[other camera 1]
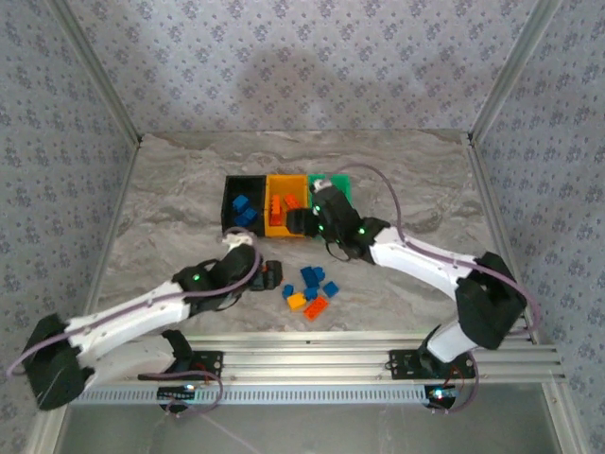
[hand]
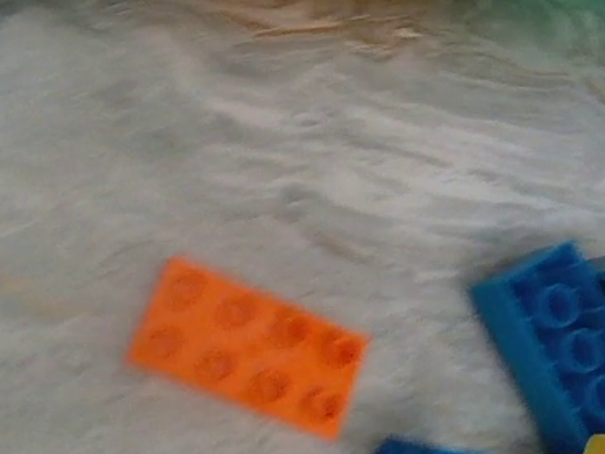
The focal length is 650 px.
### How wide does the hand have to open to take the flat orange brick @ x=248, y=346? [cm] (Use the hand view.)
3.1 cm

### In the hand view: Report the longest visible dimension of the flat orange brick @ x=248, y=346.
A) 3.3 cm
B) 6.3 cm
B) 6.3 cm

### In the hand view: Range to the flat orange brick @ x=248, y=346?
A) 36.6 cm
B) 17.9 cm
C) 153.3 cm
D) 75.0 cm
B) 17.9 cm

